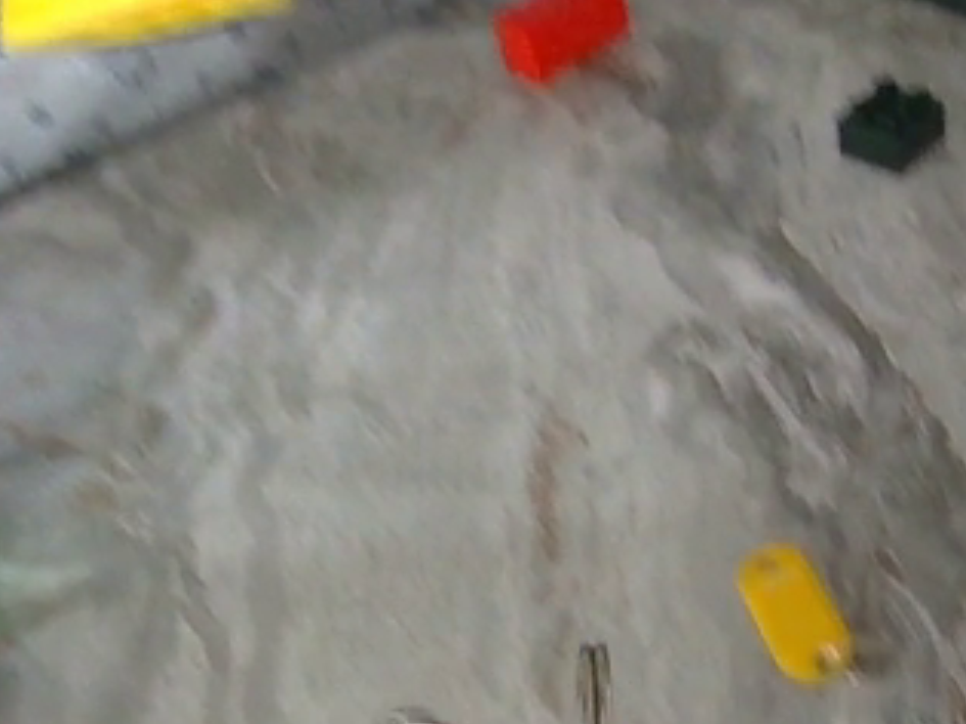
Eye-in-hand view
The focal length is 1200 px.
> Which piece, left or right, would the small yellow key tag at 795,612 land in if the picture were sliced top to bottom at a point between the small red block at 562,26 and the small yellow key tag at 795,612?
right
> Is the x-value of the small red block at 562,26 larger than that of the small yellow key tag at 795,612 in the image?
no
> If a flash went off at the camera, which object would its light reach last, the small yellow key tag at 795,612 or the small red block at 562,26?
the small red block
